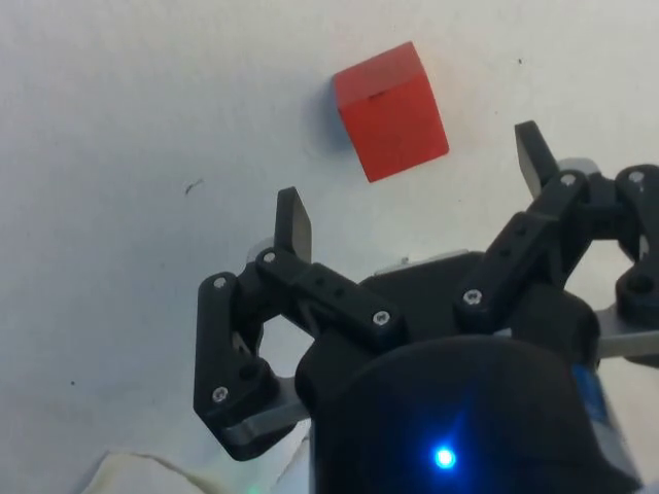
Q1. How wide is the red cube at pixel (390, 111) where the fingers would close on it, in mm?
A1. 49

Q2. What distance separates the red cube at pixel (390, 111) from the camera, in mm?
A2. 330

